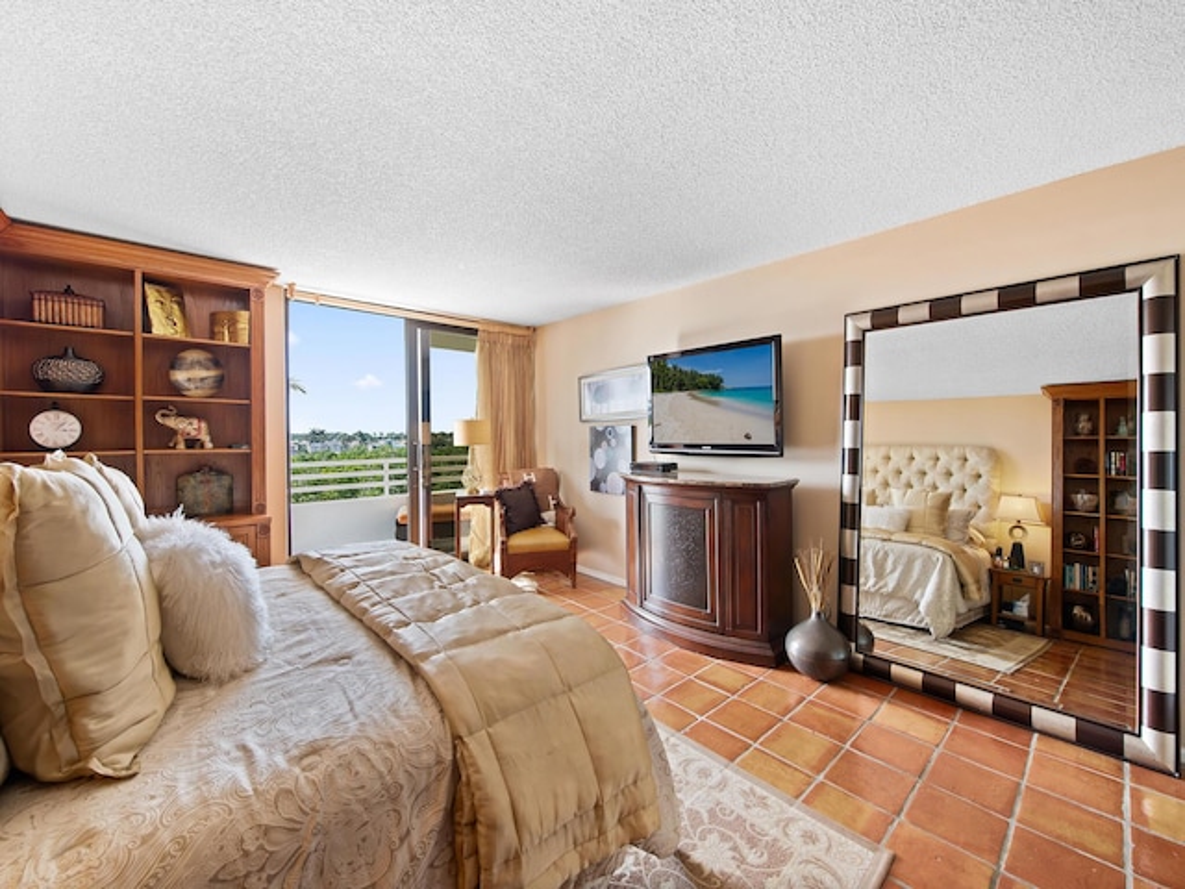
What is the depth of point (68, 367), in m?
2.740
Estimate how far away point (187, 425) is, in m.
3.125
